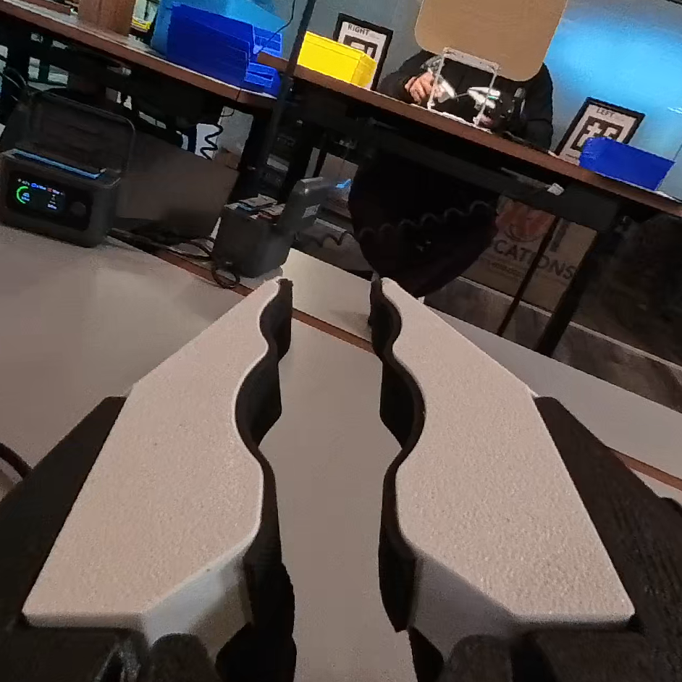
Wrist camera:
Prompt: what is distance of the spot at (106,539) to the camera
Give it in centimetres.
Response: 7.2 cm

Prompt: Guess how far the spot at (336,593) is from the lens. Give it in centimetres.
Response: 21.8 cm

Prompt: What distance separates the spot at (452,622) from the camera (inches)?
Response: 2.8 in

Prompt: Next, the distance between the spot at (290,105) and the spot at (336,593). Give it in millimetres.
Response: 1652 mm

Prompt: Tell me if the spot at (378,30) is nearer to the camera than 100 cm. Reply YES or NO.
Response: NO

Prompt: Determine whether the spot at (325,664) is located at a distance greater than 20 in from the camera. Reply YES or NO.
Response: NO

